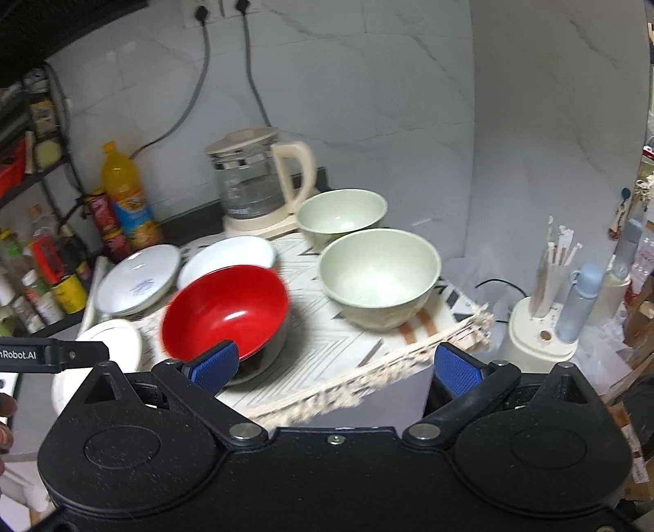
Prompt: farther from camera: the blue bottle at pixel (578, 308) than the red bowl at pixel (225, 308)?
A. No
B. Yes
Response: B. Yes

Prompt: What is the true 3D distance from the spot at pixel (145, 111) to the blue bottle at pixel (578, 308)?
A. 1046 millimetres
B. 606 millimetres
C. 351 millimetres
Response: A. 1046 millimetres

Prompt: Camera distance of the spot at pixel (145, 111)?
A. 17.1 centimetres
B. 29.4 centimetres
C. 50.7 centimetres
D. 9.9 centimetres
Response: C. 50.7 centimetres

